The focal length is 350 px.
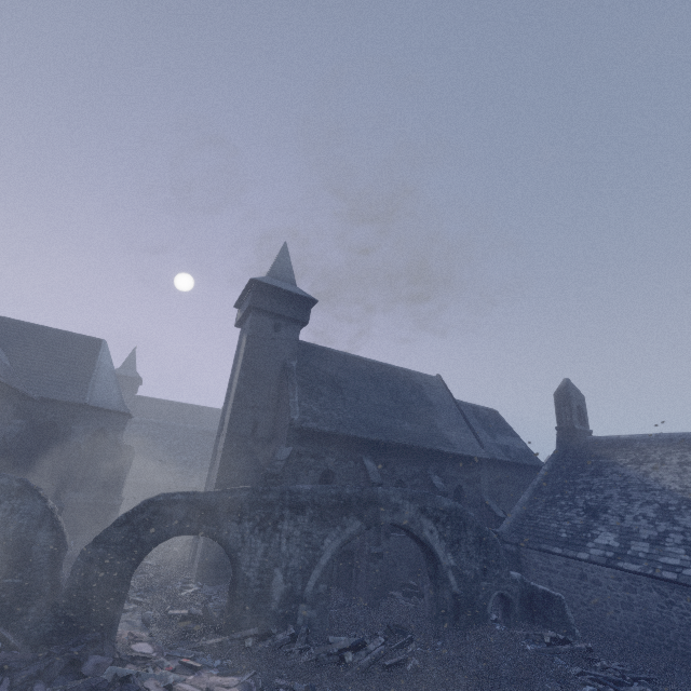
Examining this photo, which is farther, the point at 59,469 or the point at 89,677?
the point at 59,469

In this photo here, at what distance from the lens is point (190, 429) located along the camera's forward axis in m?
40.4

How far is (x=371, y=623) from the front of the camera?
41.2 ft

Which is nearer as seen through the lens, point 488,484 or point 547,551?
point 547,551

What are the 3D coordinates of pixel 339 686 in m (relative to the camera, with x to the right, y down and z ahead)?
(-0.15, 8.52, 8.64)

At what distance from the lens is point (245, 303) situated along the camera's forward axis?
21.2m

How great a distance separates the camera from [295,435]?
54.9 feet

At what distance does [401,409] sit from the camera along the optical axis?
21.9 metres

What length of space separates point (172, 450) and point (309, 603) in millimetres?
30398

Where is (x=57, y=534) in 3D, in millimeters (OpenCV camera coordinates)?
(-8588, 5656, 10312)

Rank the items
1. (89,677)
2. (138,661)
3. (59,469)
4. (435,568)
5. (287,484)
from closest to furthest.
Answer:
(89,677) → (138,661) → (435,568) → (287,484) → (59,469)

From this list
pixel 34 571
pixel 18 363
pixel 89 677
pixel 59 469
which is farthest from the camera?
pixel 18 363

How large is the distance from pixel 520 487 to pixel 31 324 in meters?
33.8

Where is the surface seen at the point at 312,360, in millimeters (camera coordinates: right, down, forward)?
(-2080, 921, 21828)

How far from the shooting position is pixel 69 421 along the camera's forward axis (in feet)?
64.1

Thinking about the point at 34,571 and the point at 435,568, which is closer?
the point at 34,571

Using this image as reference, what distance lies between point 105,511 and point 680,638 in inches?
1056

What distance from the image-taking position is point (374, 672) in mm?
9539

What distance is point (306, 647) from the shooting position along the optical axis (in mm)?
9852

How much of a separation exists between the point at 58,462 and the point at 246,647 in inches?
618

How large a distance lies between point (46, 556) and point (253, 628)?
6316mm

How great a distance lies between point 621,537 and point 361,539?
11.4m

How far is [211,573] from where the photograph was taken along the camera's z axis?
15516 millimetres
